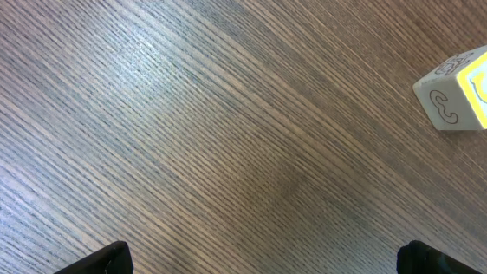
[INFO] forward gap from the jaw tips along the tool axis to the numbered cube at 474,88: 5.7 cm
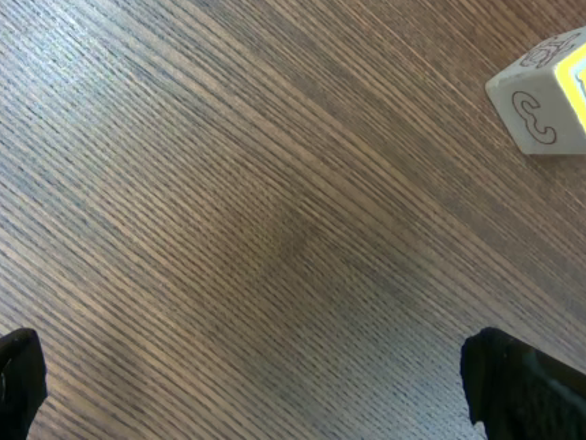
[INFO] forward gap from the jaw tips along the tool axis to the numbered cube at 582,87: 5.7 cm
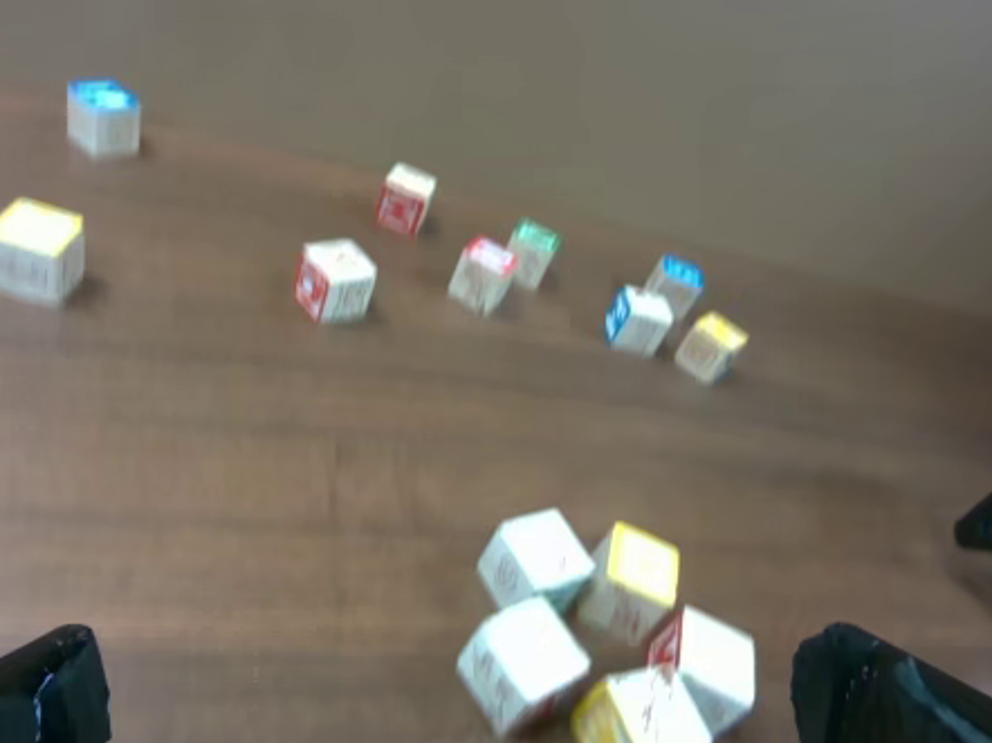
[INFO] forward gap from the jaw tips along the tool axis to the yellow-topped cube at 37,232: 25.4 cm
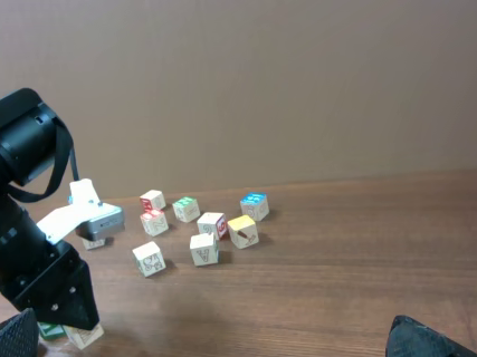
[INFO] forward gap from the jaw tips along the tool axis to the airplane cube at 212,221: 37.2 cm
